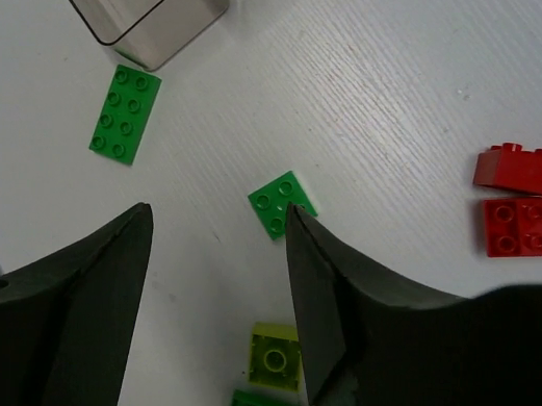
Would a gripper moving from the small green brick at pixel x=134, y=89 to the red lego at pixel x=511, y=168 need to go leftward in the frame?
(A) yes
(B) no
-> (B)
If the camera were centred on the small green brick at pixel x=134, y=89 and should pan to centre the red lego at pixel x=511, y=168, which pan direction would be an error, right or left?
(A) left
(B) right
-> (A)
Reading the photo row by row from the bottom, which of the small green brick at pixel x=134, y=89 or the red lego at pixel x=511, y=168 would you reach first?
(A) the small green brick
(B) the red lego
-> (B)
